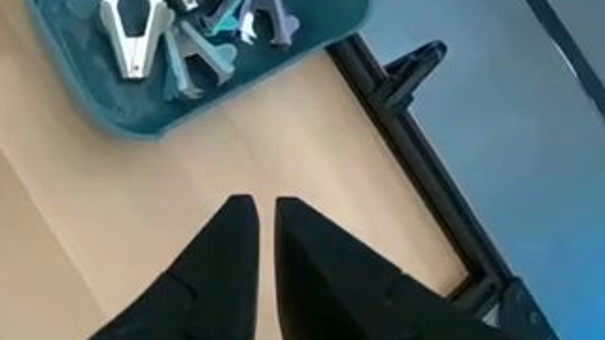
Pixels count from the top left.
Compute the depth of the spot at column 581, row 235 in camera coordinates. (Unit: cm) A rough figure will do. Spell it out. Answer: one hundred seventy-eight centimetres
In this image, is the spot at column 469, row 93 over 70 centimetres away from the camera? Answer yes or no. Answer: yes
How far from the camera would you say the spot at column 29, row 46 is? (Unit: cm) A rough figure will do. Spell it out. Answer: thirty-seven centimetres
